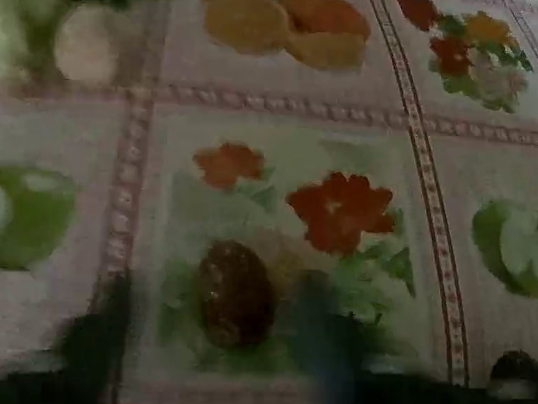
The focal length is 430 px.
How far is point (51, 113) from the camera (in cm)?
16.0
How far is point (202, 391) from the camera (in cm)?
11.5
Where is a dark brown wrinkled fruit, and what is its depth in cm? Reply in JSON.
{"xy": [232, 285], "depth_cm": 11.6}
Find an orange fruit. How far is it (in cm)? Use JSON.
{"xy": [248, 21], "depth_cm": 19.8}
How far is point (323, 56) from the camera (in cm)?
19.1
